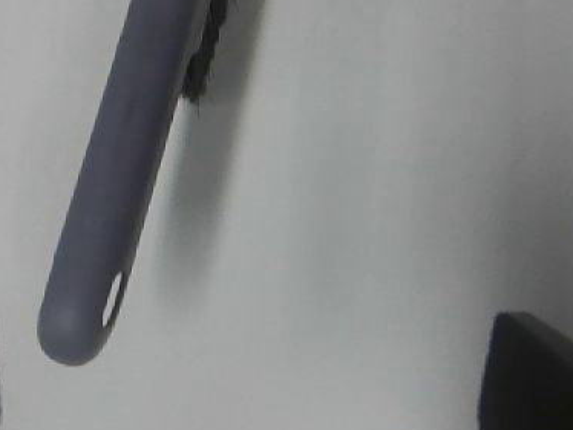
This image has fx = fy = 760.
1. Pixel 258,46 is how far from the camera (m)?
Pixel 258,46 sits about 0.423 m away.
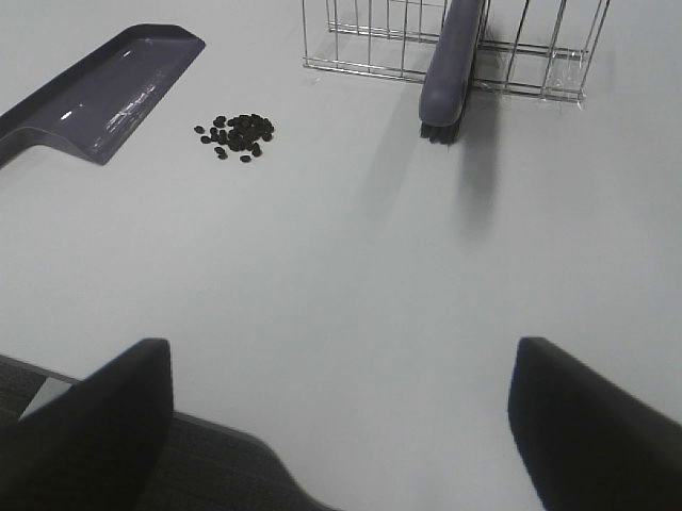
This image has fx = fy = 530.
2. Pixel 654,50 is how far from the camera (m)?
Pixel 654,50 sits about 0.594 m away.
